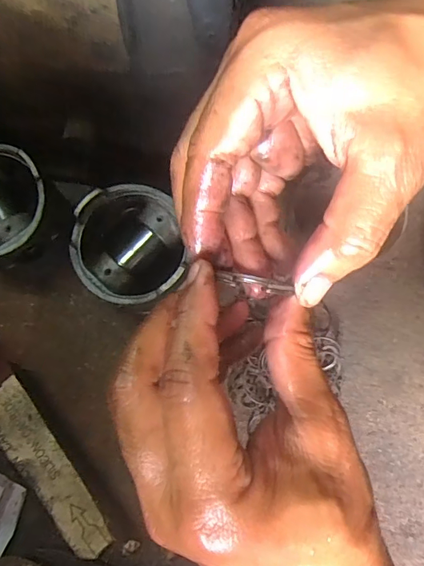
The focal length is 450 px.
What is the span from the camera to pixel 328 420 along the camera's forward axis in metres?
0.163

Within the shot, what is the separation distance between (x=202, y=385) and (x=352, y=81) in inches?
4.31

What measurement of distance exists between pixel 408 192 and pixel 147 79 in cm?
24.2

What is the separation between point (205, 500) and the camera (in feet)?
0.445

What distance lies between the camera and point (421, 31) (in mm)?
148

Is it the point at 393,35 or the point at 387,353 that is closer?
the point at 393,35

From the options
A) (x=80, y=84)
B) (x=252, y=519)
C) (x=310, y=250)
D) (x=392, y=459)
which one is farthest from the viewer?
(x=392, y=459)

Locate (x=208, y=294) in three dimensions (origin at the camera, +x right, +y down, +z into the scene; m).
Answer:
(-0.001, 0.004, 0.157)

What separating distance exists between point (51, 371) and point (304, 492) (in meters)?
0.311

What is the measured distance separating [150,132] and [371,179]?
0.267 meters

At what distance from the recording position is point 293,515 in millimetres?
143

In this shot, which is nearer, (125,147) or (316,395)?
(316,395)

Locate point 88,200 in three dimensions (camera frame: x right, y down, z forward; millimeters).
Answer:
(-94, -63, 344)

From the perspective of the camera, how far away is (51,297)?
41.5cm

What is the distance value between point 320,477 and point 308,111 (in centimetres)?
12.5

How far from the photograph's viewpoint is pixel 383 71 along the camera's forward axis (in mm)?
145

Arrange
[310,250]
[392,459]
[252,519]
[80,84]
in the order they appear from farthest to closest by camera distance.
[392,459] > [80,84] > [310,250] > [252,519]

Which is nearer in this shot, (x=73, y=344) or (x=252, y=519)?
(x=252, y=519)

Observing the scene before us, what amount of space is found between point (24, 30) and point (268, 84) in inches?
9.65

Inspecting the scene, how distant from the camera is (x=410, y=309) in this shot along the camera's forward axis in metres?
0.405

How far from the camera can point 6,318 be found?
41.3 cm

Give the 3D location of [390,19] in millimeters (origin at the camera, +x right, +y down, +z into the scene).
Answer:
(59, -87, 148)

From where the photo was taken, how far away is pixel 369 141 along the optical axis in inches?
5.81
